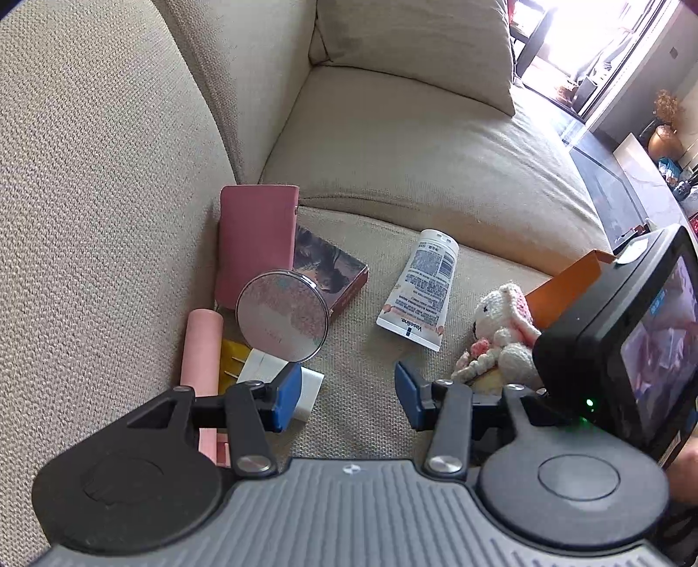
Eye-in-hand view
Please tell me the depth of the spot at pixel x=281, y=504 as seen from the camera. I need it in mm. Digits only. 49
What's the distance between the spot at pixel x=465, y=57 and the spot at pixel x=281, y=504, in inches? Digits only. 26.6
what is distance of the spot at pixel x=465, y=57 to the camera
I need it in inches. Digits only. 18.4
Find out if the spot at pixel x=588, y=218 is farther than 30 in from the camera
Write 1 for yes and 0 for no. 0
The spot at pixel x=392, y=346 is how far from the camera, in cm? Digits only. 27.2
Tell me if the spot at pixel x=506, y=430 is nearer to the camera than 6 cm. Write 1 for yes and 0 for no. 0
